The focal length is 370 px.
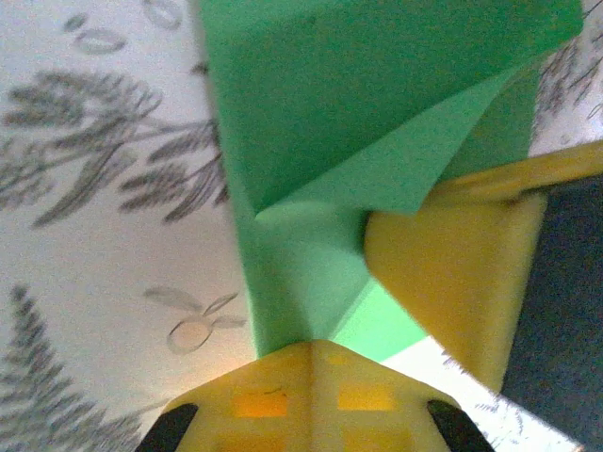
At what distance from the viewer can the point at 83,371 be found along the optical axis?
0.218ft

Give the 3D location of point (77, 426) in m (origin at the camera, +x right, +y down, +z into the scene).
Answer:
(-0.043, 0.038, 0.069)

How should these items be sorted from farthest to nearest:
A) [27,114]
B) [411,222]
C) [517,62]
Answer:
1. [517,62]
2. [411,222]
3. [27,114]

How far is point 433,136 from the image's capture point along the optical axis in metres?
0.08

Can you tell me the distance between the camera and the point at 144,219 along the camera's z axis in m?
0.06

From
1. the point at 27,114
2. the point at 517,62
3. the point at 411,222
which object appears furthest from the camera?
the point at 517,62

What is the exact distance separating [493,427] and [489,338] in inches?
5.78

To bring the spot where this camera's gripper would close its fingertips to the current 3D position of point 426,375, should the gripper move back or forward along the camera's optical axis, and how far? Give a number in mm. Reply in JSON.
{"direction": "forward", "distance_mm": 33}

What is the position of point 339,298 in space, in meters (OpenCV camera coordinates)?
(0.009, 0.017, 0.090)

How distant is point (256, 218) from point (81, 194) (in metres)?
0.03

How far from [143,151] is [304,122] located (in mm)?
29

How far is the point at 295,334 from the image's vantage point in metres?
0.09

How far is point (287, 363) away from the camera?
0.08m

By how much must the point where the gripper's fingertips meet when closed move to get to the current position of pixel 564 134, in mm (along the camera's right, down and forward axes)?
(86, -66, 30)

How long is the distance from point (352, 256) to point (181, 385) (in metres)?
0.05

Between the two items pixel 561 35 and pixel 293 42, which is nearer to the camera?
pixel 293 42

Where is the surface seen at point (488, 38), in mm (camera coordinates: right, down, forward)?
(44, -45, 87)

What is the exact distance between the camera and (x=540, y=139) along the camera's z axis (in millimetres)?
117

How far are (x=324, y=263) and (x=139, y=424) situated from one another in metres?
0.05

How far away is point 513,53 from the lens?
0.09 metres

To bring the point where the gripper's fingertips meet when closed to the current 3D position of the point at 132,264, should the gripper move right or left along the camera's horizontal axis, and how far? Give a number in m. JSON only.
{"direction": "left", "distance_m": 0.032}

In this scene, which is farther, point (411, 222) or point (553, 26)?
point (553, 26)

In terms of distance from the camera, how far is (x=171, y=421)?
5.9 centimetres

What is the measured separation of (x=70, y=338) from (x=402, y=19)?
87mm

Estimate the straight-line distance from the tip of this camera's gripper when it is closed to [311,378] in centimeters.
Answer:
2.2

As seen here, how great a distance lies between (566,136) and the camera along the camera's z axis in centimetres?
12.4

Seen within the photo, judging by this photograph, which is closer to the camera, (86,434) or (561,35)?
(86,434)
